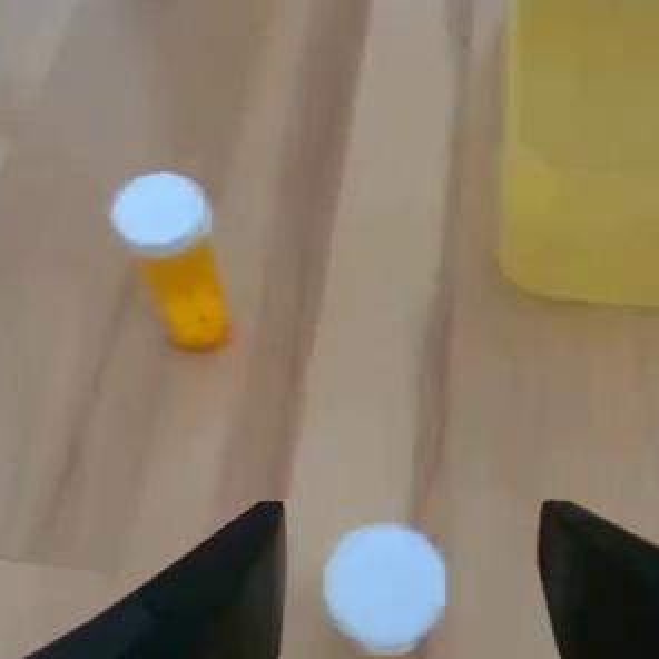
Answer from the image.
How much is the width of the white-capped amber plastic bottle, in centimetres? 2.6
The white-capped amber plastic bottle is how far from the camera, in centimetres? 15.2
